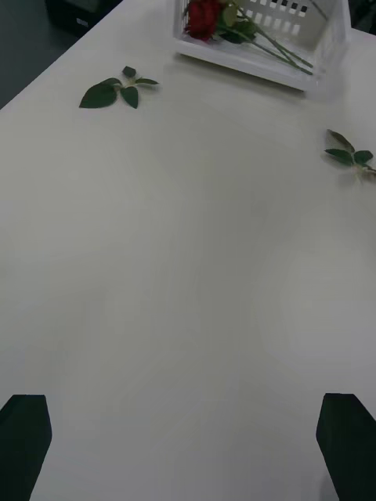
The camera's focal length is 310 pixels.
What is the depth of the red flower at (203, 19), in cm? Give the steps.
True size: about 6.8 cm
Edges: (188, 17), (218, 21)
Size in pixels = sqrt((218 - 188)^2 + (21 - 17)^2) = 30 px
Distance from the camera = focal length * true size / size in pixels = 310 * 6.8 / 30 = 70.3 cm
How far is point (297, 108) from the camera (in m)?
0.642
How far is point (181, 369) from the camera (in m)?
0.337
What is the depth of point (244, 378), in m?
0.343
